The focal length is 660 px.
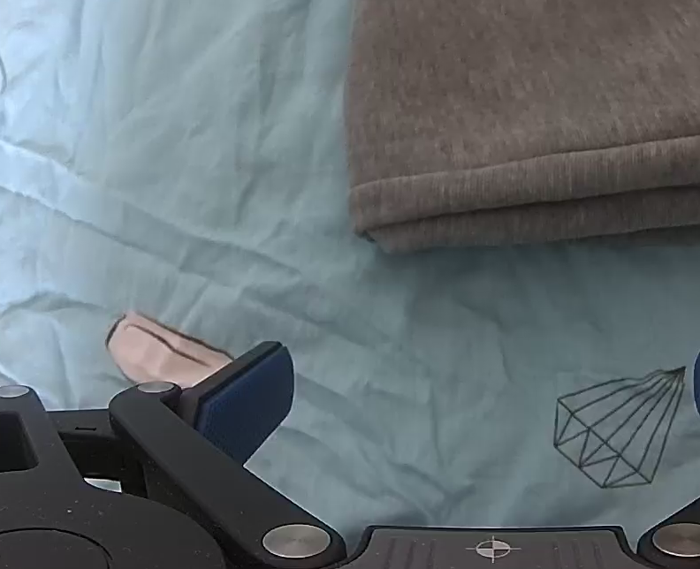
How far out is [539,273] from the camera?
10.67 inches

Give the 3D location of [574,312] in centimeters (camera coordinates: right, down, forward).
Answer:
(9.3, 1.3, 26.5)

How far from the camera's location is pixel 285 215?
0.972 ft

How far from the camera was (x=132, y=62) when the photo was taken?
0.340 metres

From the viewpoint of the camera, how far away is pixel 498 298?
274 millimetres

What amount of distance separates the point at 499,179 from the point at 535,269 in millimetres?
54

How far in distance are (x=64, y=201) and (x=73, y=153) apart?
27mm

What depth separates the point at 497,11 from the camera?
263 millimetres

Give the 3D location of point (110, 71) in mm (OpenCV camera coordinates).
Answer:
(-140, -113, 344)

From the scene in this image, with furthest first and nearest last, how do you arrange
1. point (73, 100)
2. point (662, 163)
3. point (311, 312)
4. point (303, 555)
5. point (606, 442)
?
point (73, 100), point (311, 312), point (606, 442), point (662, 163), point (303, 555)

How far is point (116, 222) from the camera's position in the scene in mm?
322

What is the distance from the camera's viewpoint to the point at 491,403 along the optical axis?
263 mm

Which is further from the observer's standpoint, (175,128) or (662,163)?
(175,128)

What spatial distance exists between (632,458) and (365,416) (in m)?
0.109

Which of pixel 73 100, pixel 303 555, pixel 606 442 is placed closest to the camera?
pixel 303 555

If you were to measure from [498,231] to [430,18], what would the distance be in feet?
0.322

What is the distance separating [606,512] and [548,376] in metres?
0.062

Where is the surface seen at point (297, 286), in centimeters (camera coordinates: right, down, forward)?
(-2.3, 0.1, 28.6)

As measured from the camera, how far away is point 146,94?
33.2 centimetres

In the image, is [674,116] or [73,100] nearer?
[674,116]

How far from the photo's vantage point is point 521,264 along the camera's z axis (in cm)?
27.4

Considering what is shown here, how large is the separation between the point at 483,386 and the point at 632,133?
0.117 metres

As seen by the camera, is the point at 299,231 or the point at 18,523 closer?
the point at 18,523
